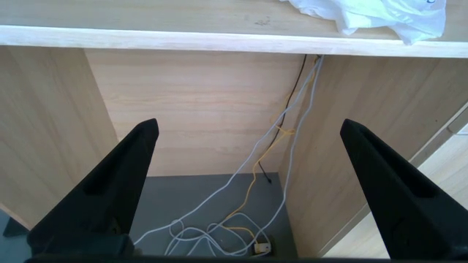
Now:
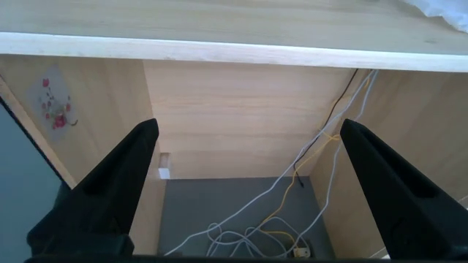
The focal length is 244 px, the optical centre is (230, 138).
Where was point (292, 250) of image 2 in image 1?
[253, 245]
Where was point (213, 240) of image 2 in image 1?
[174, 236]
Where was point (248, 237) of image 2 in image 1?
[210, 233]
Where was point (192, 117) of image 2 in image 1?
[147, 113]
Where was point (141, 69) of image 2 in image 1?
[86, 64]
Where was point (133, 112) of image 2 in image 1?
[69, 106]
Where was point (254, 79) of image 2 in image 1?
[201, 75]
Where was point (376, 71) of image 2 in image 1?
[320, 64]
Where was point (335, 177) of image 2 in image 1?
[295, 173]
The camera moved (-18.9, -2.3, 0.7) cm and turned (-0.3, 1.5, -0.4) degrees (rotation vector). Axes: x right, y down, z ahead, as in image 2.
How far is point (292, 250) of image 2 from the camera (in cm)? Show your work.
Same point in image 1: (253, 245)
Lens distortion: small
With the camera's turn undone = (253, 245) rotated by (0.3, -1.5, 0.4) degrees = (246, 243)
Shift in x = 246 - 292 = -46 px
Pixels from centre = 246 - 230 = 16 px
Depth = (focal length * move right - pixels from centre * move ahead) / shift = (244 * (-18.9) - 16 * 0.7) / (-46) = (-4611.6 - 11.2) / (-46) = -4622.8 / (-46) = 100.5 cm
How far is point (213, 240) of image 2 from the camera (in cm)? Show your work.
Same point in image 1: (174, 236)
Lens distortion: small
With the camera's turn undone = (174, 236) rotated by (0.3, -1.5, 0.4) degrees = (167, 235)
Shift in x = 167 - 213 = -46 px
Pixels from centre = 167 - 230 = -63 px
Depth = (focal length * move right - pixels from centre * move ahead) / shift = (244 * (-18.9) - (-63) * 0.7) / (-46) = (-4611.6 - (-44.1)) / (-46) = -4567.5 / (-46) = 99.3 cm
